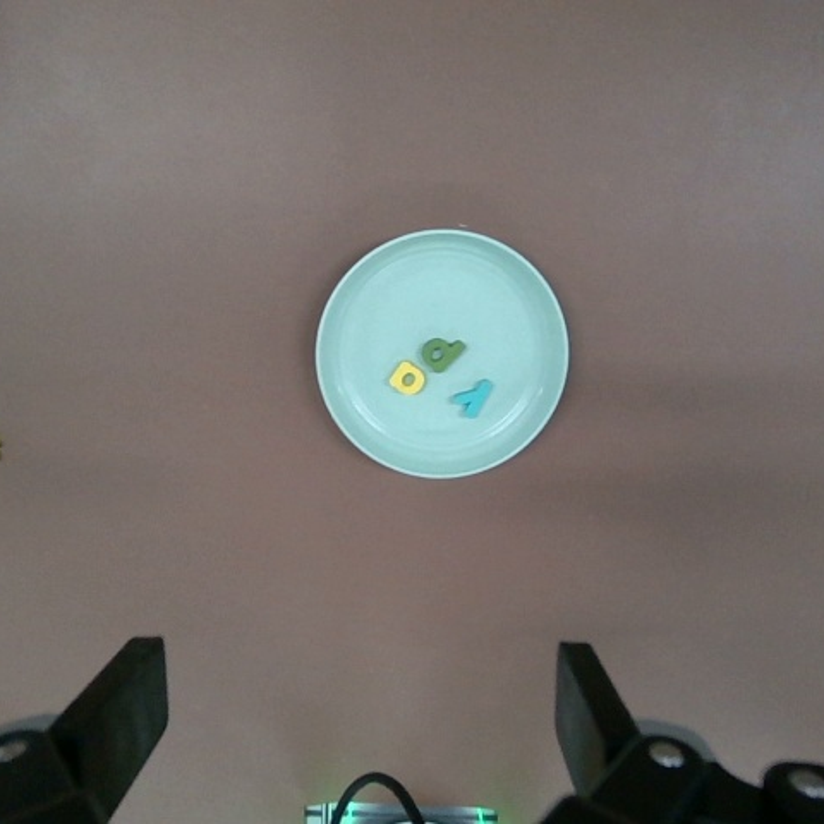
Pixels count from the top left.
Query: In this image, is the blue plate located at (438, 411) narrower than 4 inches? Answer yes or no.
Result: no
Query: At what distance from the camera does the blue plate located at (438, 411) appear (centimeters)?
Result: 55.4 centimeters
